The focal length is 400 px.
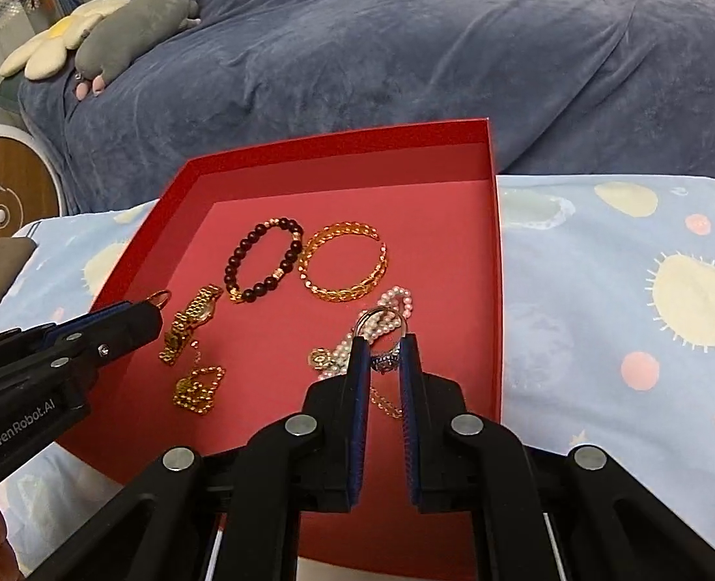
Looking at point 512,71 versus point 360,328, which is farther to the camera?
point 512,71

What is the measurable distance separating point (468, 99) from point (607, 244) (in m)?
0.474

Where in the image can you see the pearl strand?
(377, 322)

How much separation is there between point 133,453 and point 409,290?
0.197 meters

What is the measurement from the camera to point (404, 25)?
0.555 m

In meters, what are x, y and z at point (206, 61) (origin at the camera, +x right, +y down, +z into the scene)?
(-0.328, -0.467, 0.699)

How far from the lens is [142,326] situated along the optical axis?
16.1cm

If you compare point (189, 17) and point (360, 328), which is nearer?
point (360, 328)

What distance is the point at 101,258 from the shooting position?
0.332 m

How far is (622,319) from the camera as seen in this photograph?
173 mm

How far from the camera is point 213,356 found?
0.772 feet

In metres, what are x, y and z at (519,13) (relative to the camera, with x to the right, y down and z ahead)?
(0.256, -0.437, 0.489)

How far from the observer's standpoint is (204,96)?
28.08 inches

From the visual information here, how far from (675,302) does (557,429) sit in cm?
10.1

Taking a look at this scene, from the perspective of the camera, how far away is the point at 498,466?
0.221ft

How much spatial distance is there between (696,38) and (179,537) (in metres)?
0.809

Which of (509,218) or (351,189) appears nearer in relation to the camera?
(509,218)

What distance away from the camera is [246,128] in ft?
2.425
